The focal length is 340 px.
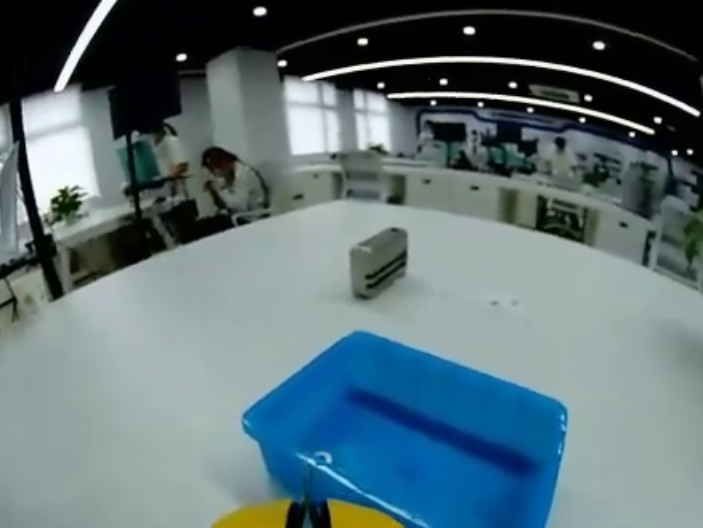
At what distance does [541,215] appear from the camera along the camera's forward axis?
436.3cm

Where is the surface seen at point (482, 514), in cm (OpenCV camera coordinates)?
(8.5, 14.1, 15.1)

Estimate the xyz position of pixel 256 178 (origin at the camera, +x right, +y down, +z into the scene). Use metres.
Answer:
(-0.639, -0.612, 2.254)

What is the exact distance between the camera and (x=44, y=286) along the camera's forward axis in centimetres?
42.7

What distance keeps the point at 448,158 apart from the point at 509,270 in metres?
5.205

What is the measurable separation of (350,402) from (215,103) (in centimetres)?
452.6

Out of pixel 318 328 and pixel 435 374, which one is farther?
pixel 318 328

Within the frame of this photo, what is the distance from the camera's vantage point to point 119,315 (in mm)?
407

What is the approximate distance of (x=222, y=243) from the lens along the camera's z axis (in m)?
0.731

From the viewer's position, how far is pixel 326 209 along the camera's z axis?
1.049 metres

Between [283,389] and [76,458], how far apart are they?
18.9 centimetres

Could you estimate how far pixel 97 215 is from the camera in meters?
2.159

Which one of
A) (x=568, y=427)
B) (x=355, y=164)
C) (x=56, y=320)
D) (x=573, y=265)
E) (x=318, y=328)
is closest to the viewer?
(x=568, y=427)

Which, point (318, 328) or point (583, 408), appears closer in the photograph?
point (583, 408)

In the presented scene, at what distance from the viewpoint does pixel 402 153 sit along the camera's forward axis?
20.362 feet

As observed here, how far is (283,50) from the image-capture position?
393.9 cm

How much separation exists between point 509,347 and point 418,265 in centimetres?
24.6

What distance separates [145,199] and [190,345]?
7.314 ft

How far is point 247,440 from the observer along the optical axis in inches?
8.23

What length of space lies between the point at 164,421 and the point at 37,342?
33.4 centimetres

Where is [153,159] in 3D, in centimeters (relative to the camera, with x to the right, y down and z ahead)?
(-99.0, -59.9, 150.2)

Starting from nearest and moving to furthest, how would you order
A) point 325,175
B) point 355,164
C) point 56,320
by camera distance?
point 56,320 → point 355,164 → point 325,175

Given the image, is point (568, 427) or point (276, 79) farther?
point (276, 79)
